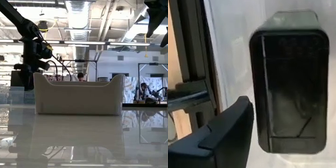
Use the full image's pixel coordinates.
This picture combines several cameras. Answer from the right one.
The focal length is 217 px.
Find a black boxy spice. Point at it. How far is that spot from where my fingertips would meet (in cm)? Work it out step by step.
Where the fingertips would meet: pixel (299, 108), depth ~ 11.0 cm
Black boxy spice: pixel (291, 81), depth ~ 8.8 cm
Ahead = object depth - fingertip depth = 8.8 - 11.0 = -2.2 cm
Right of the fingertips ~ -0.5 cm
Down from the fingertips ~ -1.5 cm
Straight-line distance = sqrt(ahead**2 + right**2 + down**2) = sqrt((-2.2)**2 + (-0.5)**2 + (-1.5)**2) = 2.7 cm
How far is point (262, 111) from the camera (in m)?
0.094
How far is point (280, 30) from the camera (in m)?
0.084
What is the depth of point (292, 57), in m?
0.085
